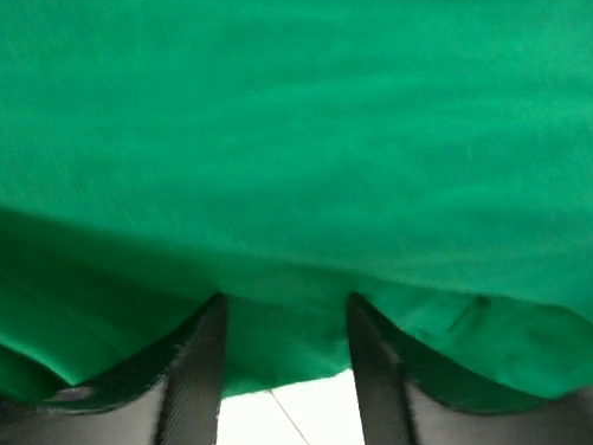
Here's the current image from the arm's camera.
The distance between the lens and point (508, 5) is 5 in.
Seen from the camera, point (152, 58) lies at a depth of 4 in.
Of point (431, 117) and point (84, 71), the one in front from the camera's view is point (84, 71).
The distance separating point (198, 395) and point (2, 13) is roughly 4 in.
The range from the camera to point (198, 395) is 4 in.
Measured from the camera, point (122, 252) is 5 in away.
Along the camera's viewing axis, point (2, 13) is 4 in out.
